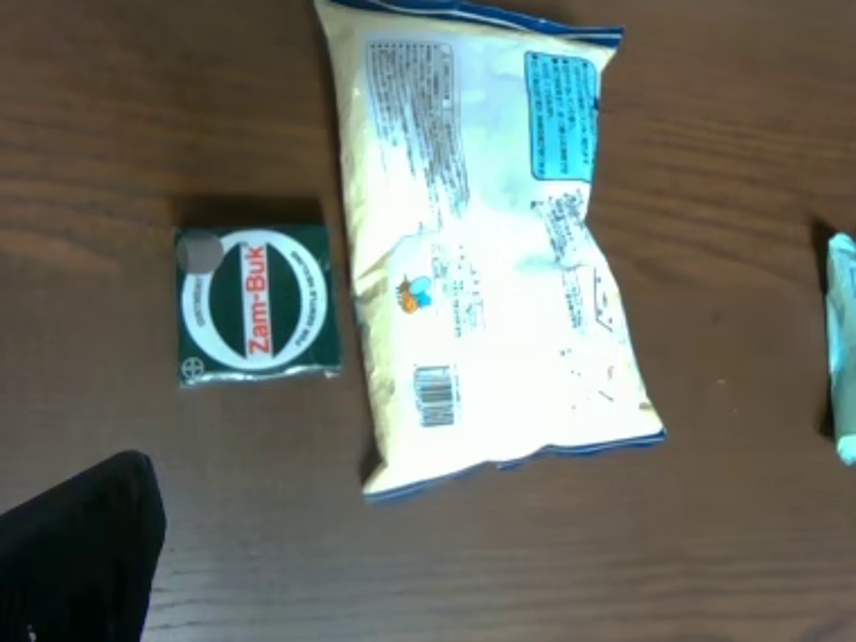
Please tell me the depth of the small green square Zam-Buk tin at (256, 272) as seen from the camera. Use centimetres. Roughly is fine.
It's about 29 centimetres away.
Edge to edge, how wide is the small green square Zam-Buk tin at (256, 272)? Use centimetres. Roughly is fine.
About 6 centimetres, judging by the image.
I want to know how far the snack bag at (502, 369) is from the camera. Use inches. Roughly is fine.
Estimated at 12 inches.
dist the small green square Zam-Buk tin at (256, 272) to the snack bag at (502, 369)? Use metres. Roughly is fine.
Just about 0.11 metres.
